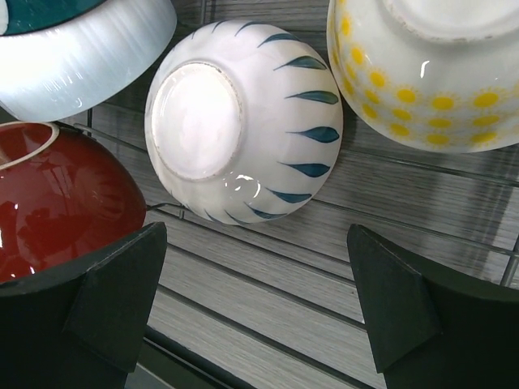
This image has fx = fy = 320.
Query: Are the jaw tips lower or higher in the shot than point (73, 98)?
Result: Lower
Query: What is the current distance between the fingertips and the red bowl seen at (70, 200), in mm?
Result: Approx. 96 millimetres
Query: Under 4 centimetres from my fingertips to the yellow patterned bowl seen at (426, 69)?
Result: No
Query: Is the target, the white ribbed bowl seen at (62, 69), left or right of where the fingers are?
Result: Left
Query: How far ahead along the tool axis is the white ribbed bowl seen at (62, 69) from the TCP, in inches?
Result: Approx. 2.3 inches
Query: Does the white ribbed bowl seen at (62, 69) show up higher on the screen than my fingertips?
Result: Yes
